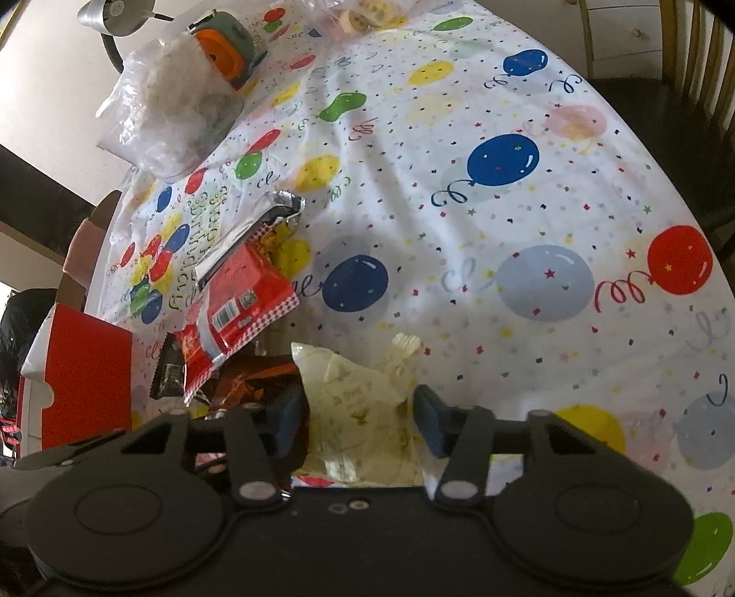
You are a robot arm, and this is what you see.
Depth comparison of the point at (510, 91) and the point at (213, 214): the farther is the point at (213, 214).
From the point at (647, 325) to the point at (96, 349) it is 0.46 metres.
From the camera's viewpoint, the farther of the point at (483, 111) and the point at (96, 349) is the point at (96, 349).
